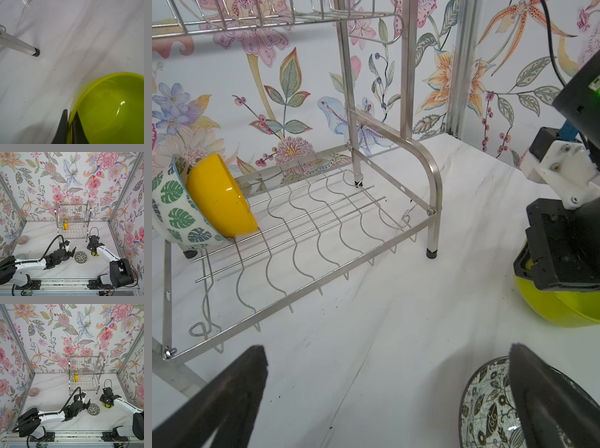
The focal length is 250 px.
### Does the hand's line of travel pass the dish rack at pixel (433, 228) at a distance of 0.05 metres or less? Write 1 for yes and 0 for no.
0

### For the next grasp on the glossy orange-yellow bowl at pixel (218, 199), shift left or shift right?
Left

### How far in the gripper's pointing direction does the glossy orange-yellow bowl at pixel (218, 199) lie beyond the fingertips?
0.213 metres

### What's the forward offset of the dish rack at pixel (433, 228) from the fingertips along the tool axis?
0.242 metres

